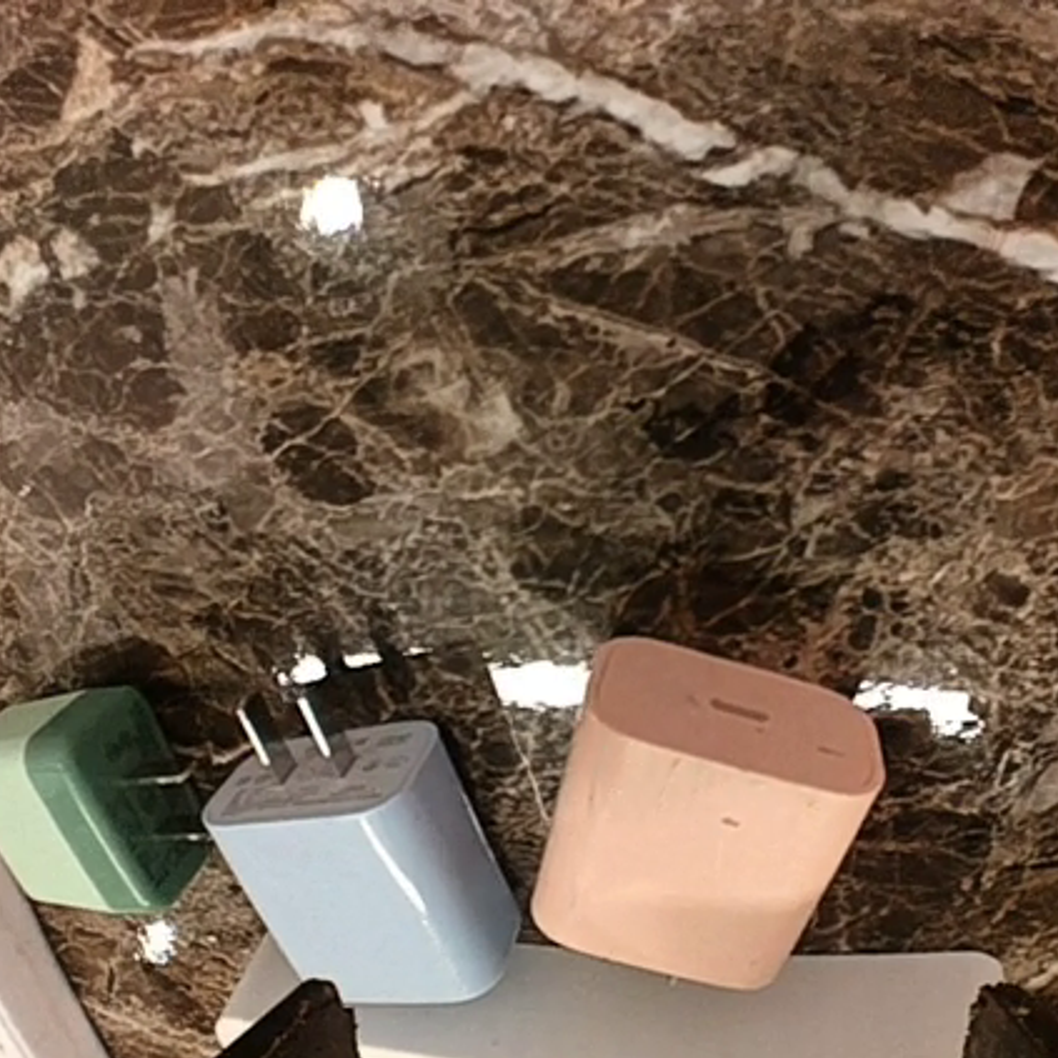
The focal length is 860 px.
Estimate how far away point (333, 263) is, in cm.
11.1
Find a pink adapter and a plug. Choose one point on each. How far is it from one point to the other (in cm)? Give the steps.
Pink adapter: pixel (724, 781), depth ≈ 10.7 cm
Plug: pixel (346, 831), depth ≈ 11.9 cm
Offset across the image ≈ 5.6 cm
Depth offset = 11.9 - 10.7 = 1.2 cm
Distance = sqrt(offset across the image^2 + depth offset^2) = sqrt(5.6^2 + 1.2^2) = 5.7 cm
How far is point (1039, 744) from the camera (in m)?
0.131
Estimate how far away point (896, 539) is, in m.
0.120
